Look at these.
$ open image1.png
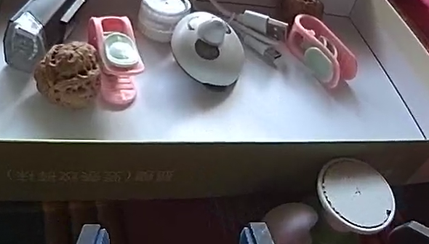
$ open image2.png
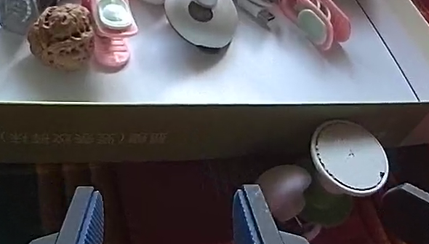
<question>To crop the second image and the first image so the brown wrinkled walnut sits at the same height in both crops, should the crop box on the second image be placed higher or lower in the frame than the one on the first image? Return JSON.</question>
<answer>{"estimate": "higher"}</answer>
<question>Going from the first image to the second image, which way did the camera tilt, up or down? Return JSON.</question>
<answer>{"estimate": "down"}</answer>
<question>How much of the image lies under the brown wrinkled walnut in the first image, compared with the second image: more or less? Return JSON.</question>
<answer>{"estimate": "less"}</answer>
